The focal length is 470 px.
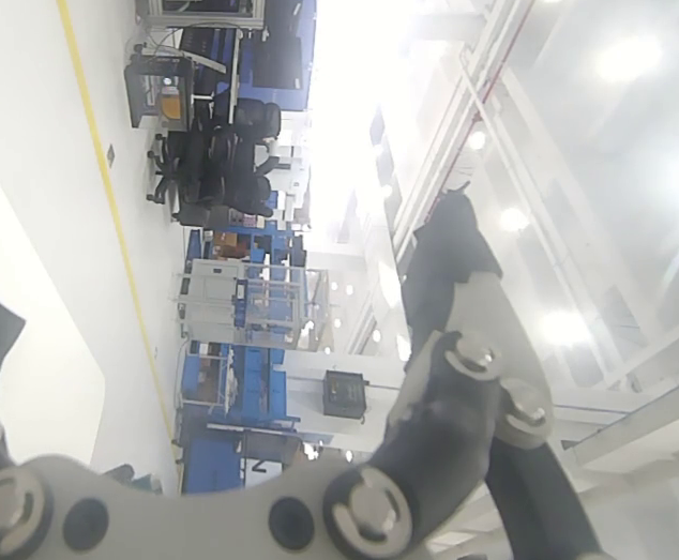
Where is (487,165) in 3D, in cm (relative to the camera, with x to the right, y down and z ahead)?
(174.6, -152.1, 659.8)

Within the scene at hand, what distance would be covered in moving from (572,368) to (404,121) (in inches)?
132.82

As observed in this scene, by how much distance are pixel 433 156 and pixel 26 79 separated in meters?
5.93

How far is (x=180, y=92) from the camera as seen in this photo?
3.10 meters

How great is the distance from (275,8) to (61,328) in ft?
11.61

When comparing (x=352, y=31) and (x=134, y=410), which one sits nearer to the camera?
(x=134, y=410)

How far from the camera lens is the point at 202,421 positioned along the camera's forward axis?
638.9cm

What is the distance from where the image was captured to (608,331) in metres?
5.50

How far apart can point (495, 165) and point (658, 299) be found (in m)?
2.23

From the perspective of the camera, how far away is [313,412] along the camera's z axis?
668.9 centimetres

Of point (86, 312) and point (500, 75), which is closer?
point (86, 312)

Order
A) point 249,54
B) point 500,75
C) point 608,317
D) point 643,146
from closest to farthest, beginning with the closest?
point 249,54
point 643,146
point 608,317
point 500,75

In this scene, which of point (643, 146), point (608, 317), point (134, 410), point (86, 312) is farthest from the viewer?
point (608, 317)

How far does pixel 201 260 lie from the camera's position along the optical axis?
6.20m

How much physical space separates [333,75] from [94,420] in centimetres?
572.5

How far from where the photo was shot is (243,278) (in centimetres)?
636.4

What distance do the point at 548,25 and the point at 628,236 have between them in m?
2.35

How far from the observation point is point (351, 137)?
20.911ft

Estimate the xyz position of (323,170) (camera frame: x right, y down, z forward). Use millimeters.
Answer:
(-240, -1515, 6544)

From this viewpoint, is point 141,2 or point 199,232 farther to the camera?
point 199,232

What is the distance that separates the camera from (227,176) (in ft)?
13.20

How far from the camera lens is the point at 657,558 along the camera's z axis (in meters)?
5.42

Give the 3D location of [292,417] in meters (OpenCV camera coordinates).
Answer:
(-0.700, 1.672, 6.640)
